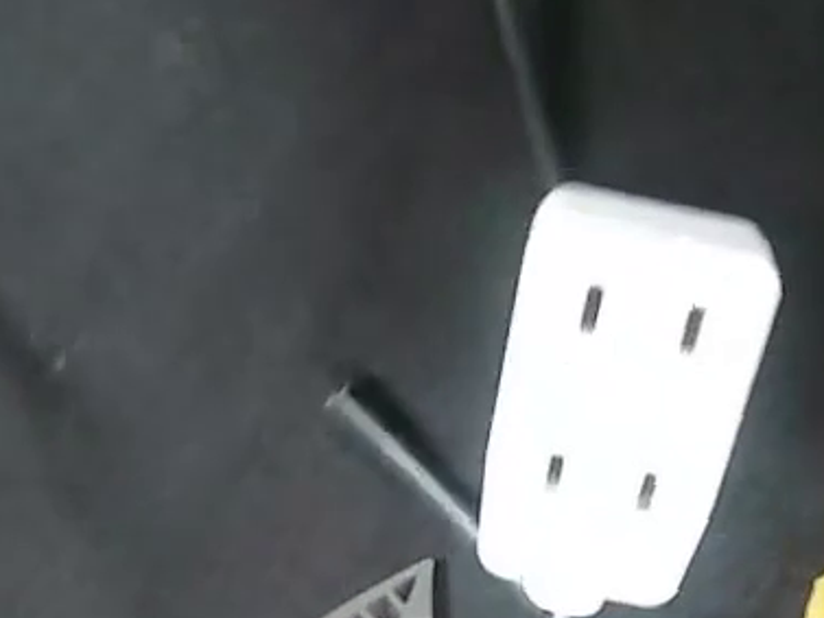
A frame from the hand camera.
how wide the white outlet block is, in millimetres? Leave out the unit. 29
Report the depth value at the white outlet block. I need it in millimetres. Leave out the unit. 120
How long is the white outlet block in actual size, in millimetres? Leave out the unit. 56
